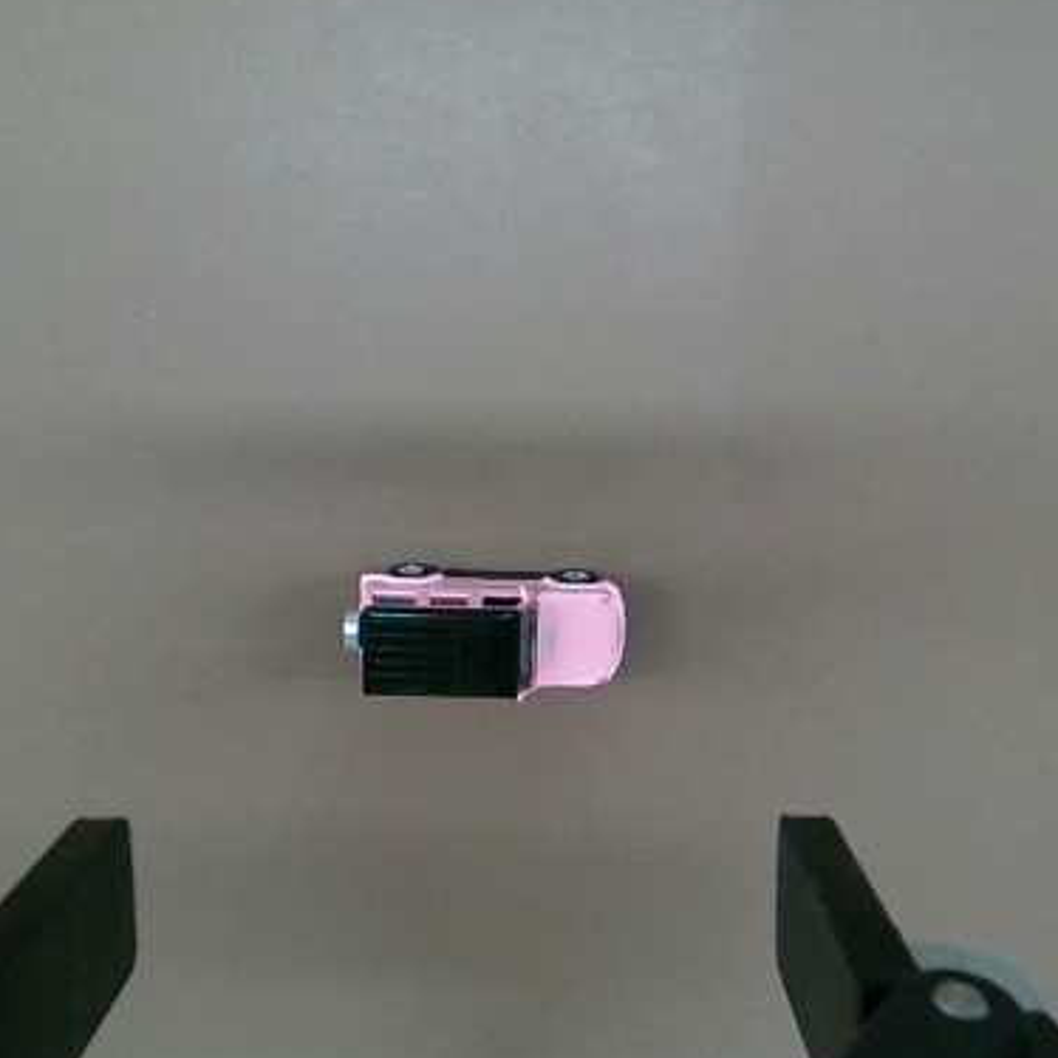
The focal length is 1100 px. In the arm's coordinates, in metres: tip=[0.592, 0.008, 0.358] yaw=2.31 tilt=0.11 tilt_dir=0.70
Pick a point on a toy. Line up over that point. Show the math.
Toy: at (487, 632)
Where the gripper would land: (507, 408)
Offset right in the picture ≈ -0.009 m
Offset up in the picture ≈ -0.090 m
Picture right, in the arm's axes = (cos(yaw), sin(yaw)) = (cos(2.31), sin(2.31)) = (-0.674, 0.739)
Picture up, in the arm's axes = (-sin(yaw), cos(yaw)) = (-0.739, -0.674)
Move = offset right × picture right + offset up × picture up = -0.009 × (-0.674, 0.739) + (-0.090) × (-0.739, -0.674) = (0.073, 0.054) m
Target = tip + move = (0.592, 0.008) + (0.073, 0.054) = (0.665, 0.062) m
Length of the move = √(0.073² + 0.054²) = 0.091 m
Lined up before the move (within 0.02 m)? 0.091 ≥ 0.02, so no
